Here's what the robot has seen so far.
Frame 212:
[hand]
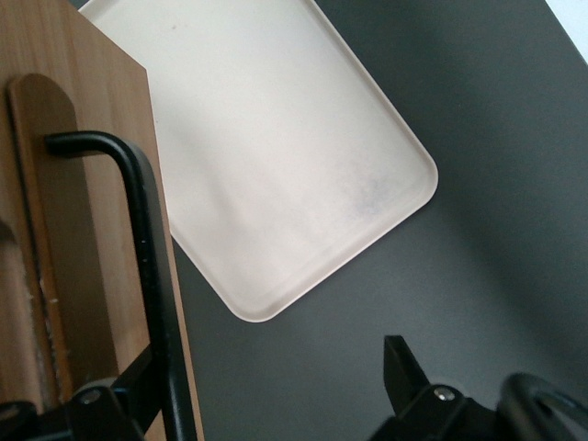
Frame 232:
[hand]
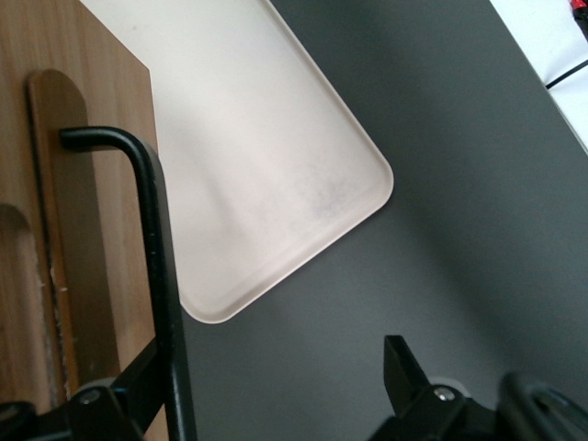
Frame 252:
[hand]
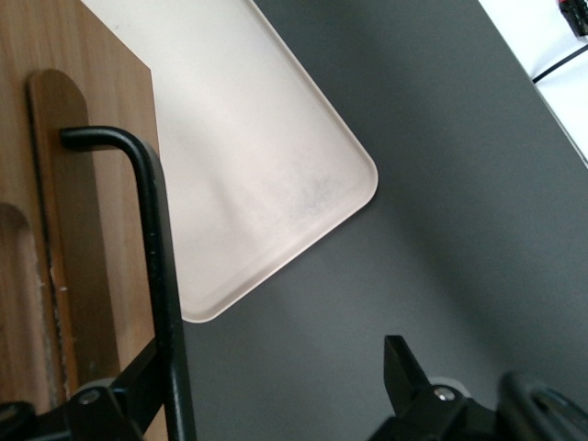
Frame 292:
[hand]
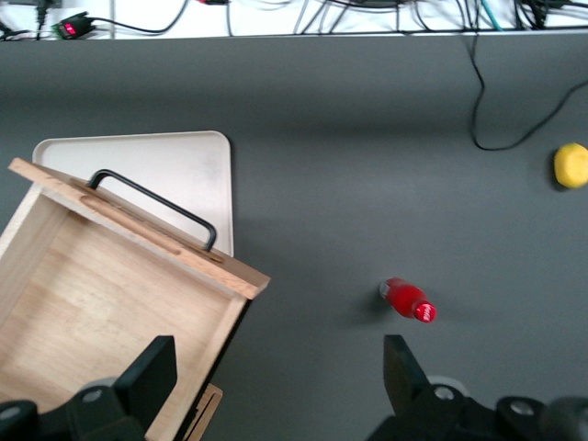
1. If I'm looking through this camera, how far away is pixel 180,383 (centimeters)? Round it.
~46cm
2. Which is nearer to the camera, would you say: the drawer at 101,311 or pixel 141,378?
pixel 141,378
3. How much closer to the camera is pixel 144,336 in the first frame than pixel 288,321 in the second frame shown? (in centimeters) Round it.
21cm
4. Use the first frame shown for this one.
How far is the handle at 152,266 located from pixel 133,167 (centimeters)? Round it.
~4cm
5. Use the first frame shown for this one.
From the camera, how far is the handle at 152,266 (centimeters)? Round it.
~12cm
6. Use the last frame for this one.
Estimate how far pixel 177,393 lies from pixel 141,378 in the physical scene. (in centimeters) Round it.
~39cm
